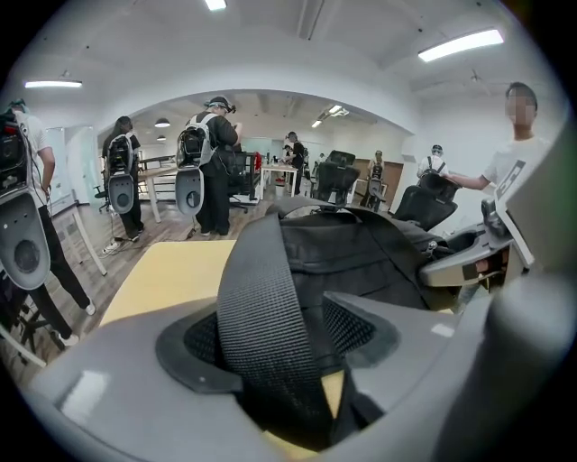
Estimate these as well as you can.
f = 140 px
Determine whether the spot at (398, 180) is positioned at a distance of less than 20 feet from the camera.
yes
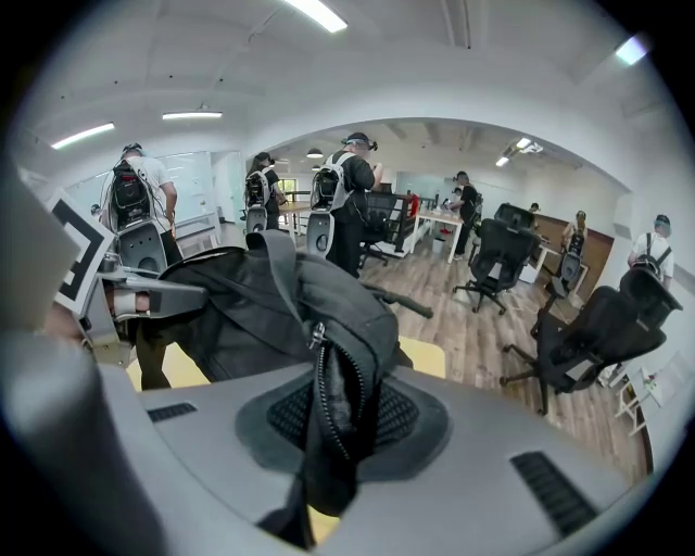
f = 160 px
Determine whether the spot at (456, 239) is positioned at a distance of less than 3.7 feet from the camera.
no
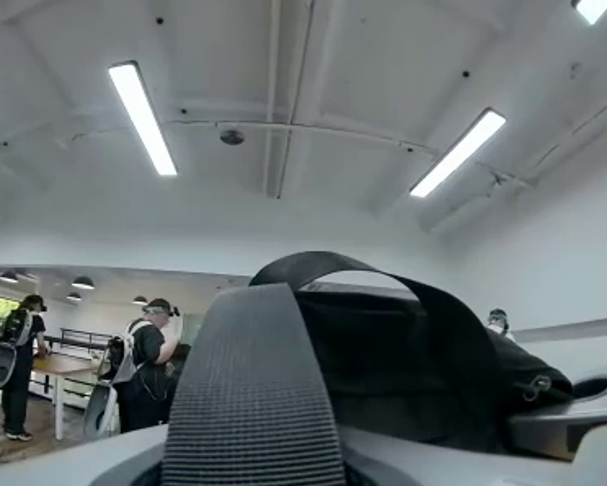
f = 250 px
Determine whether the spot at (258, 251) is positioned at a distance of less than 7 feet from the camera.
no
